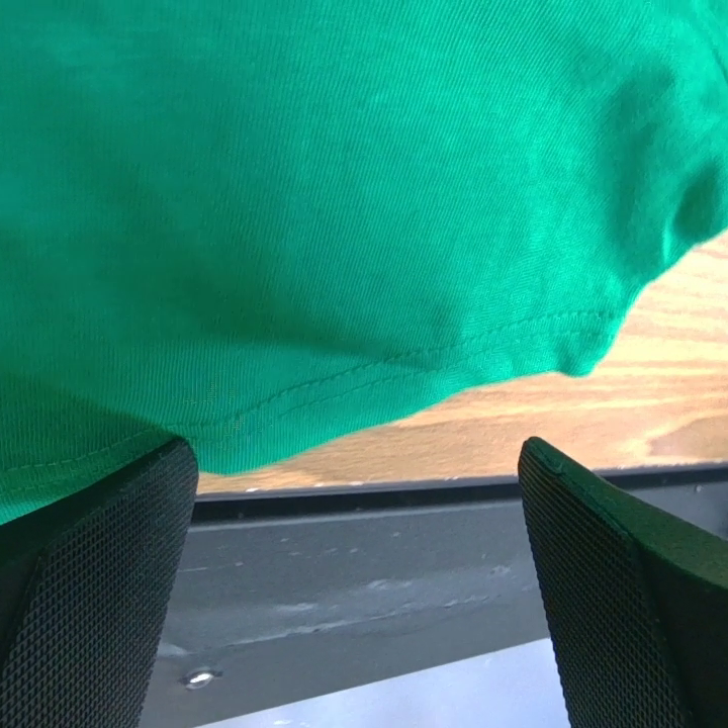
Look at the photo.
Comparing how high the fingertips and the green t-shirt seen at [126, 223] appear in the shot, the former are lower.
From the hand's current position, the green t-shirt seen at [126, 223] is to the left.
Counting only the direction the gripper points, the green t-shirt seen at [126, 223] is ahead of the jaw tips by 0.009 meters.
